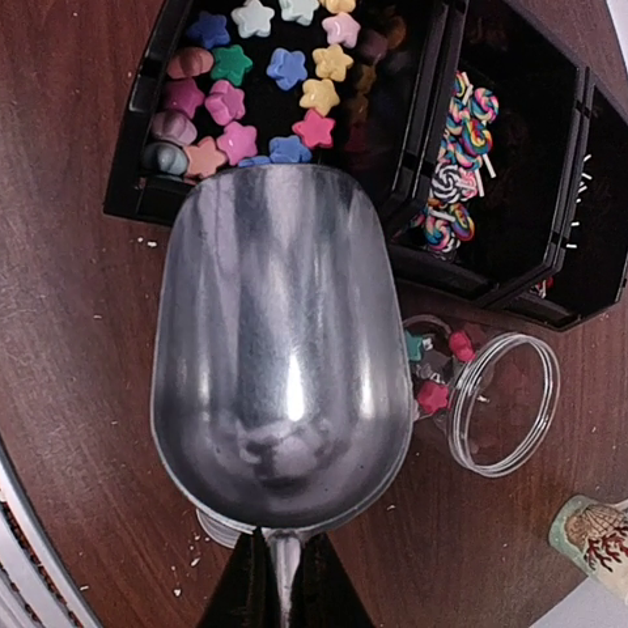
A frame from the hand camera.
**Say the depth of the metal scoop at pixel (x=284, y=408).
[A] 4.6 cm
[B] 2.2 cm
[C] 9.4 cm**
[C]

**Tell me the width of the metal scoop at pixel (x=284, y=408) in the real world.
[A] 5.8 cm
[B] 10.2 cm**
[A]

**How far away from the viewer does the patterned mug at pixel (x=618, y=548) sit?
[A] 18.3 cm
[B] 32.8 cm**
[B]

